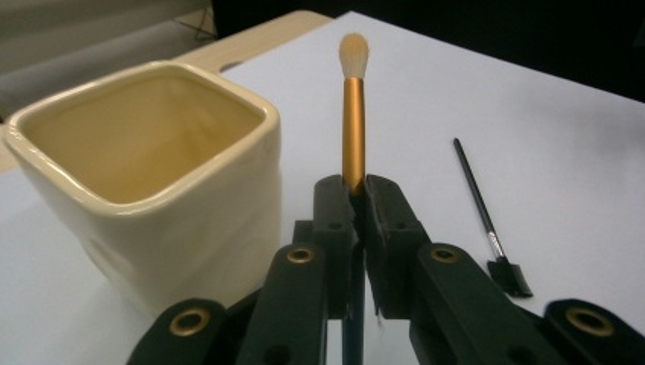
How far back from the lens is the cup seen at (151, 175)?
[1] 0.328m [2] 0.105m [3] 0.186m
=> [3] 0.186m
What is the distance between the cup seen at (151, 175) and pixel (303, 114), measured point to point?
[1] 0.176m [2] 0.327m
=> [1] 0.176m
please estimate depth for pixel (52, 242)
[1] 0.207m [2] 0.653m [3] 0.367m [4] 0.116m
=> [1] 0.207m
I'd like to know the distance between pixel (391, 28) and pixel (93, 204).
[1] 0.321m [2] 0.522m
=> [2] 0.522m
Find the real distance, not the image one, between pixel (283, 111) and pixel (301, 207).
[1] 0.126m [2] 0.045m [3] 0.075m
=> [1] 0.126m
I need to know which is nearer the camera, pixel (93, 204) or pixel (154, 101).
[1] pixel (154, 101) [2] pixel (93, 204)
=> [2] pixel (93, 204)
